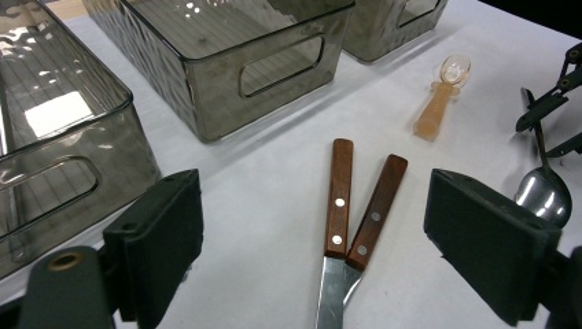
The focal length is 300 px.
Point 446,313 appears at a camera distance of 17 cm.
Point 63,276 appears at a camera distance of 6 cm.
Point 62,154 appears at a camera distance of 14 cm.
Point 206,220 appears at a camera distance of 20 cm.
